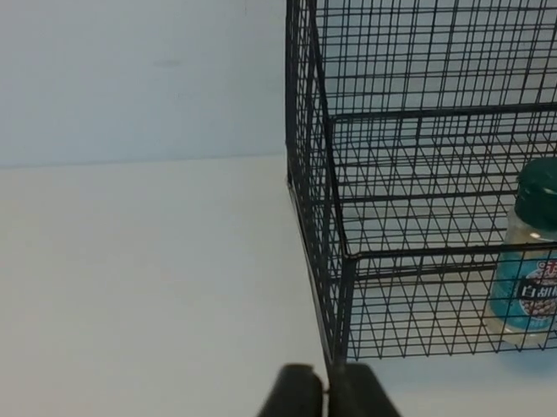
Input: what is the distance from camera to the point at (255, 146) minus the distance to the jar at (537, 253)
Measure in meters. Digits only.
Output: 0.263
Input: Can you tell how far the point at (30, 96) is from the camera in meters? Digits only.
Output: 0.589
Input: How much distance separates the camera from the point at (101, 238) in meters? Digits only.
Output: 0.549
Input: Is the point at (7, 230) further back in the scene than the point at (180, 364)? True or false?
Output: true
